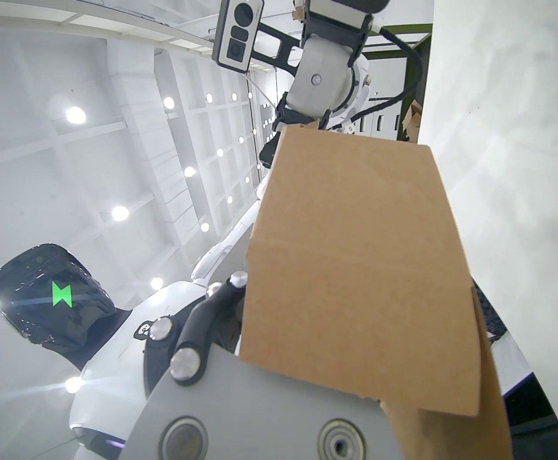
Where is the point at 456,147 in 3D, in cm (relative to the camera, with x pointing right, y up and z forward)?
(31.7, 12.3, 35.5)

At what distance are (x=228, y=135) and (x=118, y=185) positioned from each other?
3.106 meters

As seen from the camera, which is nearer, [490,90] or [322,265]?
[322,265]

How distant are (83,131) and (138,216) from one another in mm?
1646

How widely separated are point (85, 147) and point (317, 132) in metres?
4.526

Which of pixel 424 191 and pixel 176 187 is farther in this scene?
pixel 176 187

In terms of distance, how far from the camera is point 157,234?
4.227 meters

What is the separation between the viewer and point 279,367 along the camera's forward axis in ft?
0.175

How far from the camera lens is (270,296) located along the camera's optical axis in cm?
6.2

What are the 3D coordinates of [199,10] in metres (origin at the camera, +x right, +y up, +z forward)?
(-1.638, 4.236, 3.985)

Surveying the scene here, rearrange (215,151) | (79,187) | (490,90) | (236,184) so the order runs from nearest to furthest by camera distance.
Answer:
(490,90), (79,187), (215,151), (236,184)

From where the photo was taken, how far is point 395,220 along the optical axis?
7.9 cm

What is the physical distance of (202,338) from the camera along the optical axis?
6.1cm

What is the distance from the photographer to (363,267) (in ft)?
0.222

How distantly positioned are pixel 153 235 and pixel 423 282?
15.947ft

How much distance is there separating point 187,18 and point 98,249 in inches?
180.17

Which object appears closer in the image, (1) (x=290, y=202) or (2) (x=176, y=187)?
(1) (x=290, y=202)

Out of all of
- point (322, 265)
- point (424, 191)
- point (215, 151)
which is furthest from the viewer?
point (215, 151)

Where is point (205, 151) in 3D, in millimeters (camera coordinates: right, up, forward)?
(-1774, 1587, 5029)

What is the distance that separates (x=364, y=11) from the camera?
119 millimetres

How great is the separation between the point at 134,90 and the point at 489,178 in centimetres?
472.8

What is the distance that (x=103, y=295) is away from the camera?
0.415m

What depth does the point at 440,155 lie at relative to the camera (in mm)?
407
